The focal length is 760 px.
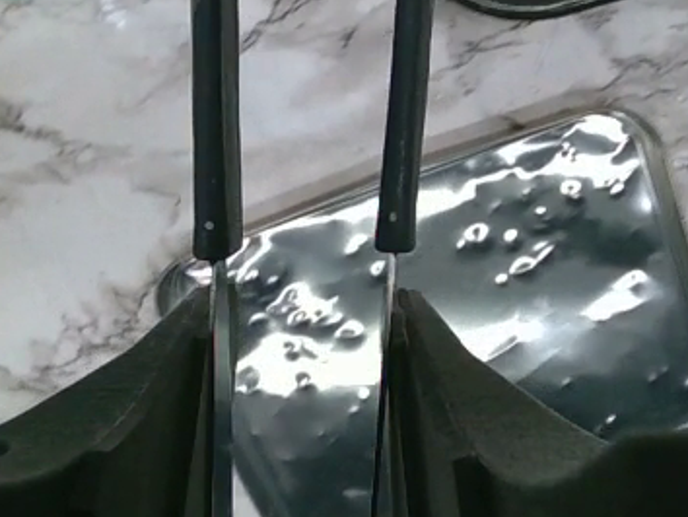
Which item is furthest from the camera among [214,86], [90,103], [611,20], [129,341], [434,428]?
[129,341]

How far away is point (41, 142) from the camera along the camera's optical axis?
0.269 metres

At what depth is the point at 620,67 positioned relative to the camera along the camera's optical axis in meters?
0.246

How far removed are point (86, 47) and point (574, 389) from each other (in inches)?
8.53

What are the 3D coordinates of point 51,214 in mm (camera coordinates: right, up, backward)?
(-108, 16, -280)

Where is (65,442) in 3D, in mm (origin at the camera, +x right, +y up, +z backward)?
(-28, -18, -76)

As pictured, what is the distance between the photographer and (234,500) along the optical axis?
12.88 inches

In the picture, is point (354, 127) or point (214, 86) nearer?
point (214, 86)

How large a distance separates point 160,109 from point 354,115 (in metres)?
0.067

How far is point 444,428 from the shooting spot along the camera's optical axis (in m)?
0.081

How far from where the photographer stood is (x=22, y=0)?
249 millimetres

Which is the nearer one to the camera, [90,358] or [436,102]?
[436,102]

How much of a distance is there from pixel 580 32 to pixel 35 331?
230 millimetres

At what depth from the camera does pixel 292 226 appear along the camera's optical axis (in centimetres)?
27.5

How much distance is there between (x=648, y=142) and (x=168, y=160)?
0.543ft

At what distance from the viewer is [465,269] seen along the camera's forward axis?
27.8cm

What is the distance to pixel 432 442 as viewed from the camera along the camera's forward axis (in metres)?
0.083

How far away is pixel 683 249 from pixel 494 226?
6.7 cm

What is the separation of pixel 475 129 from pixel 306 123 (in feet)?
0.190

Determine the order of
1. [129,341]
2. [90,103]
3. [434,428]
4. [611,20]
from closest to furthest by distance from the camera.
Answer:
[434,428], [611,20], [90,103], [129,341]

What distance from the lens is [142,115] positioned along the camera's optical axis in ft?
0.862

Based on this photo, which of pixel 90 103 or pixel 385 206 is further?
pixel 90 103

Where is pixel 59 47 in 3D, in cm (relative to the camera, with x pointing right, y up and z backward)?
(-9.7, 7.2, -25.5)
